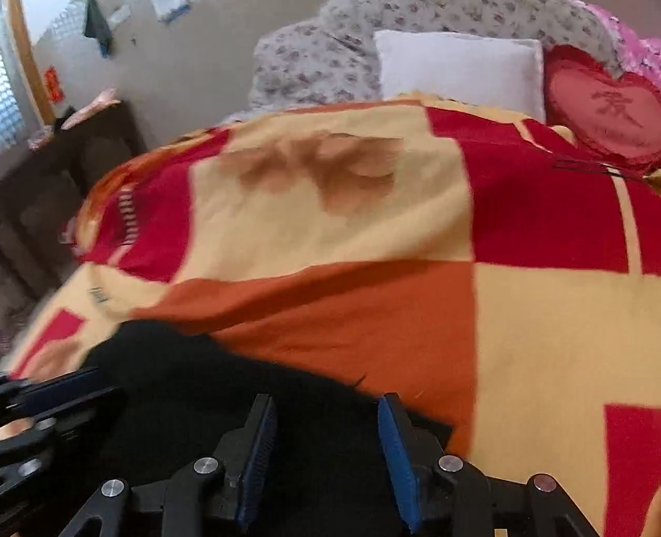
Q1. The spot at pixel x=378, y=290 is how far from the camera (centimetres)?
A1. 20.7 cm

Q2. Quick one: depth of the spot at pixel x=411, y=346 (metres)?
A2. 0.170 m

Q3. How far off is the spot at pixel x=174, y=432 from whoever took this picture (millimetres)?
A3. 111 mm

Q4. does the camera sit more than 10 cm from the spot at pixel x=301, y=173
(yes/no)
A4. Yes

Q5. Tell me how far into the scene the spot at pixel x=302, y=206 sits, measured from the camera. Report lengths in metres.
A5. 0.254 m

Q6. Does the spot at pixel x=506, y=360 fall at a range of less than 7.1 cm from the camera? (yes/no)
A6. No

